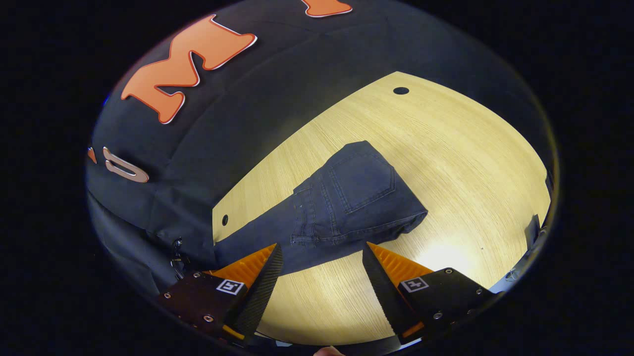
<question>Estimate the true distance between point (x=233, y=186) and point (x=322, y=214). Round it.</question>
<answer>approx. 52 centimeters</answer>
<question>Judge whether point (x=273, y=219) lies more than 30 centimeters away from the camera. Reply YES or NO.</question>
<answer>YES</answer>
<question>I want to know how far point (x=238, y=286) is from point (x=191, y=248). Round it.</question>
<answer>approx. 102 centimeters</answer>
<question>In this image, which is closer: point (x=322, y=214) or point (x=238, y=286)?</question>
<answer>point (x=238, y=286)</answer>
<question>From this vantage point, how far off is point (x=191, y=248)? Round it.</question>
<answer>approx. 66 centimeters</answer>
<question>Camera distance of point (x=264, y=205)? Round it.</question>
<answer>approx. 46 centimeters</answer>
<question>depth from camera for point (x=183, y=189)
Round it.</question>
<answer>approx. 51 centimeters</answer>
